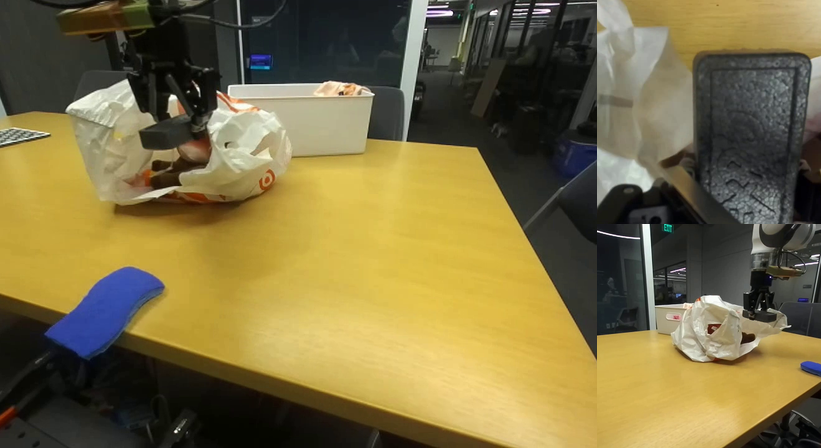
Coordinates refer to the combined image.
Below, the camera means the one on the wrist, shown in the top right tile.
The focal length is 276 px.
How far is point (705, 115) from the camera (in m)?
0.13
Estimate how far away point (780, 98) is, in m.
0.12
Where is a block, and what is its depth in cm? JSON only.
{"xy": [752, 125], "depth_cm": 12.9}
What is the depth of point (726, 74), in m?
0.12
